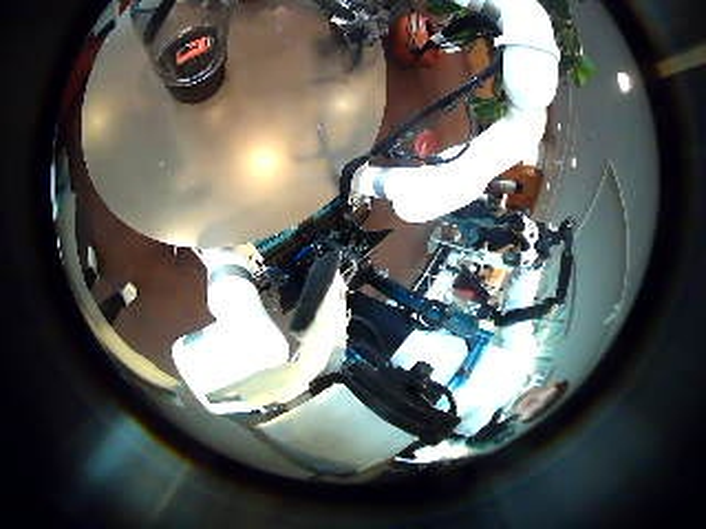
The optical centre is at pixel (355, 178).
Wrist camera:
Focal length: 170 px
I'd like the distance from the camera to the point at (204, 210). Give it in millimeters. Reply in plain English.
The point at (204, 210) lies at roughly 241 millimeters from the camera.
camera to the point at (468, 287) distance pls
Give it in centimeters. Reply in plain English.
The point at (468, 287) appears at a camera distance of 191.9 centimeters.
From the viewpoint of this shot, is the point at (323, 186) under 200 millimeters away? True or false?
False.
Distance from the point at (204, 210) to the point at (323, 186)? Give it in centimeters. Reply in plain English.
From the point at (323, 186) to the point at (204, 210) it is 27.2 centimeters.
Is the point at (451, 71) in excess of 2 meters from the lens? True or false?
True.
